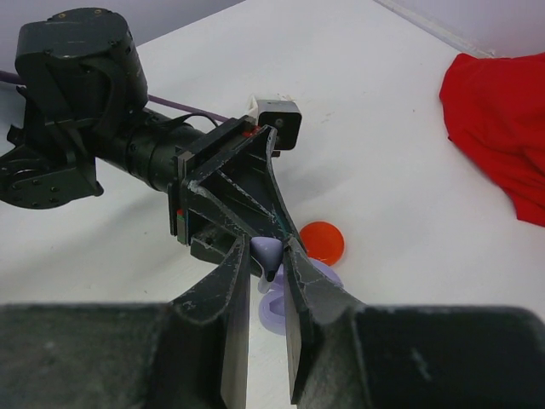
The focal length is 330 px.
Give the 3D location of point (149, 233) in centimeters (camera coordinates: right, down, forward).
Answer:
(-14.0, 3.2, 37.6)

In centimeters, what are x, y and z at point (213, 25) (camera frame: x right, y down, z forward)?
(-10.4, -31.6, 58.1)

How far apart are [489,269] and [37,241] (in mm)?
491

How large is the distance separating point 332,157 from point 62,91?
0.959 feet

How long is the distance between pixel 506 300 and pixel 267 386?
9.32 inches

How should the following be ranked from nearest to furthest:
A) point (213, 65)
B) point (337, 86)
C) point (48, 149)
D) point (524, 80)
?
point (48, 149) → point (524, 80) → point (337, 86) → point (213, 65)

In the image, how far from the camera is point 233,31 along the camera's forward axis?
1.860 feet

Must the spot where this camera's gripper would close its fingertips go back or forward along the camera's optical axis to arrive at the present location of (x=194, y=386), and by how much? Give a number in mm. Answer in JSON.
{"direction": "back", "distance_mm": 103}

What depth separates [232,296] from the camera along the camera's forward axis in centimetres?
8.2

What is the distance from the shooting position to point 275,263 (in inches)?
5.38

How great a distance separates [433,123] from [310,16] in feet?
0.98

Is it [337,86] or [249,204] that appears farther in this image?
[337,86]

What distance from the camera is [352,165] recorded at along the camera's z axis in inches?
15.94

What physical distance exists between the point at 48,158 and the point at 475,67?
481 mm

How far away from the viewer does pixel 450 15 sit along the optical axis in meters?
0.48

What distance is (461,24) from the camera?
0.47 metres

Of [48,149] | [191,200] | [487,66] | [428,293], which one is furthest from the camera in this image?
[487,66]

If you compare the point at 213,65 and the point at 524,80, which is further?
the point at 213,65

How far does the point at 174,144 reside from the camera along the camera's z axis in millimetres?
237

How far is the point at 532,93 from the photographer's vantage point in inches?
13.35

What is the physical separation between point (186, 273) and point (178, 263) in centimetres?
1.4

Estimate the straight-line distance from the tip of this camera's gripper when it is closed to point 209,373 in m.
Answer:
0.10

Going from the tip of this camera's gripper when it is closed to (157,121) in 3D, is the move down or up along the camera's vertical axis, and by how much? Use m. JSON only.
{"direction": "up", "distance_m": 0.080}

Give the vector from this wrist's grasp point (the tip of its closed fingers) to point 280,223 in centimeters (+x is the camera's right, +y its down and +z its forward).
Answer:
(0.7, -0.5, 6.3)

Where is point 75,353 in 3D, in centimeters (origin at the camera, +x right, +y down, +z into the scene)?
(-1.9, 1.4, 3.1)

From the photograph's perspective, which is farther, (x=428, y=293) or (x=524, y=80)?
(x=524, y=80)

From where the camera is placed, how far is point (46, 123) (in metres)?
0.22
